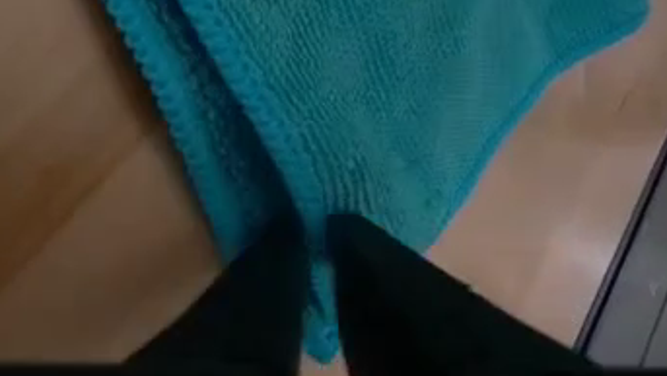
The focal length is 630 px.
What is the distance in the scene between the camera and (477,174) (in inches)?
5.93

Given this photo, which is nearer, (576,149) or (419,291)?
(419,291)

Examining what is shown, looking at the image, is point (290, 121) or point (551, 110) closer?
point (290, 121)

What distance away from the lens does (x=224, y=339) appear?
0.062 metres

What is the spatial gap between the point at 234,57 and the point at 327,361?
0.062 meters

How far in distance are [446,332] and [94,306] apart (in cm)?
4.9

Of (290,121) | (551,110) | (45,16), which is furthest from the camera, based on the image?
(551,110)

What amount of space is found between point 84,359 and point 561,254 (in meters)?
0.174

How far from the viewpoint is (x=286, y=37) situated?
0.099 meters

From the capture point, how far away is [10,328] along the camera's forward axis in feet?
0.258

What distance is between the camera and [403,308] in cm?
7.4

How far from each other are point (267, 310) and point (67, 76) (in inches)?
1.52

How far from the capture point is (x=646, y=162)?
28.0cm

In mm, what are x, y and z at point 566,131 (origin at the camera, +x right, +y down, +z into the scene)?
(74, -18, 208)

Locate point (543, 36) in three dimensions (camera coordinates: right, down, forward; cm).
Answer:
(5.5, -4.0, 16.9)

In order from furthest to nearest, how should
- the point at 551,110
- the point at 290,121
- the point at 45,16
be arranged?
1. the point at 551,110
2. the point at 290,121
3. the point at 45,16

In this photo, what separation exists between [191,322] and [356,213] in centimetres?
5.0

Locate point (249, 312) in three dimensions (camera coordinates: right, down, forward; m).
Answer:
(-0.009, 0.013, 0.068)

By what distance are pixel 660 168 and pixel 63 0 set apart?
0.287m

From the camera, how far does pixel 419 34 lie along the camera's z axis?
0.126 metres

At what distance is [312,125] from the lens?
10.3 centimetres

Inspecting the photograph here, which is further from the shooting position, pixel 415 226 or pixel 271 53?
pixel 415 226

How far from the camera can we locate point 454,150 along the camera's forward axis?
0.141 m
